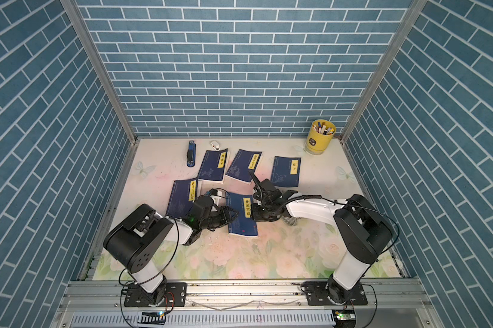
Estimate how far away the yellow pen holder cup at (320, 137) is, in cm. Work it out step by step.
Edges: (313, 155), (326, 119)
Actual span ≈ 19.1 cm
Span in pixels = sqrt((326 - 313)^2 + (155 - 119)^2) = 38 px
Focal length ≈ 220 px
Depth = focal length * actual span / span in pixels = 220 * 19.1 / 38 = 110.6 cm
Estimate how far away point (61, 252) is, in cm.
73.6
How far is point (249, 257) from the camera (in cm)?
83.9
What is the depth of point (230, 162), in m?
1.12
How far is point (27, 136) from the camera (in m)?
0.60
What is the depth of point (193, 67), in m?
0.95
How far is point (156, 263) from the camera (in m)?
0.82
